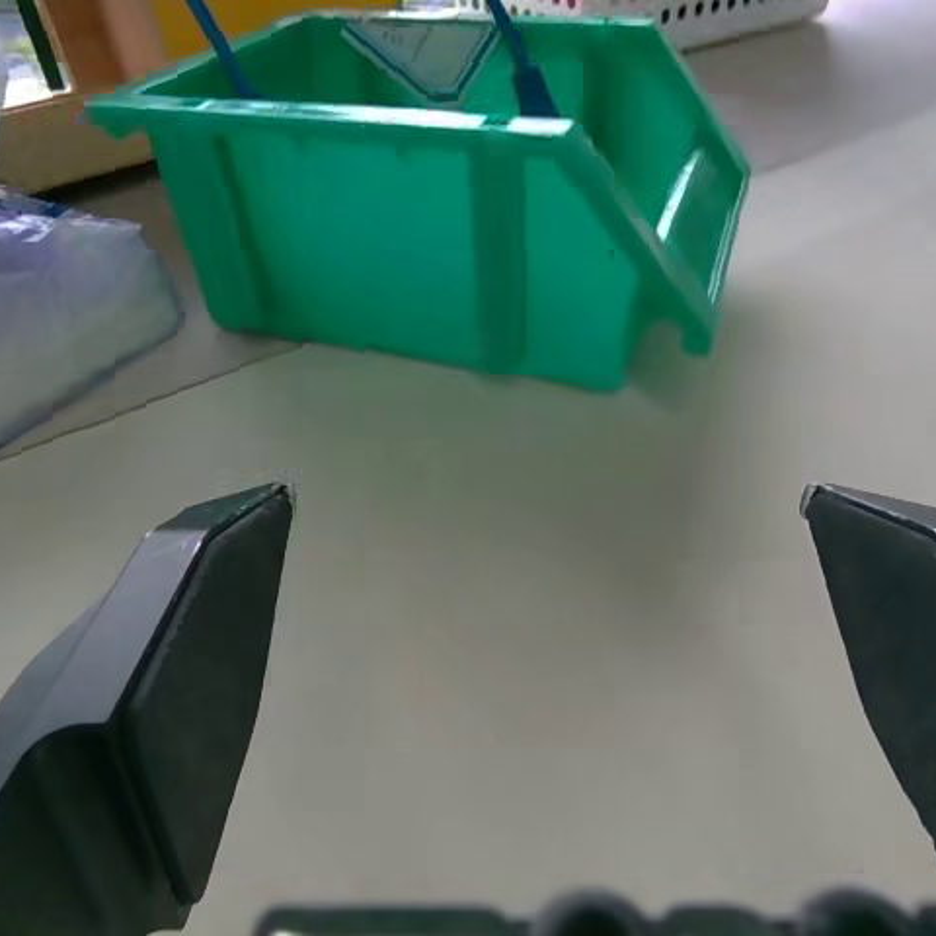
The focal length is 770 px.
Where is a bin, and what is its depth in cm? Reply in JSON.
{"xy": [453, 195], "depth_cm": 20.1}
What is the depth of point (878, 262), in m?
0.289
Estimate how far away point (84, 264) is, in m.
0.224
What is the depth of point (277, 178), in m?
0.216
